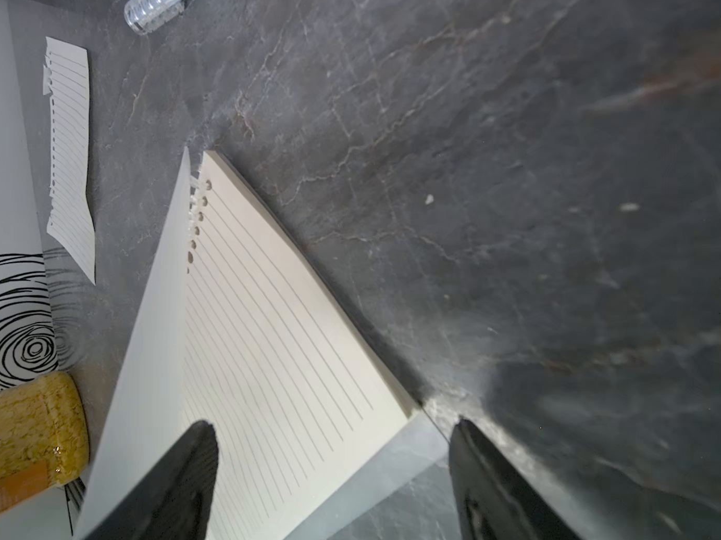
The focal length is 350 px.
Question: If the notebook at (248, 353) and the lined page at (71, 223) swapped places, which way would the lined page have to move across the image, left or right?
A) left B) right
Answer: B

Question: To grab the notebook, should the gripper head left or right in the camera's view?
A) right B) left
Answer: B

Question: If the camera may only move in a straight line, which of the notebook or the lined page is the shorter trip to bump?
A) the lined page B) the notebook
Answer: B

Question: Should the photographer's focus distance for the lined page be set farther or nearer compared with that for the notebook?
A) farther B) nearer
Answer: A

Question: Should the gripper head left in the camera's view if it wants to get sideways closer to the lined page?
A) no B) yes
Answer: B

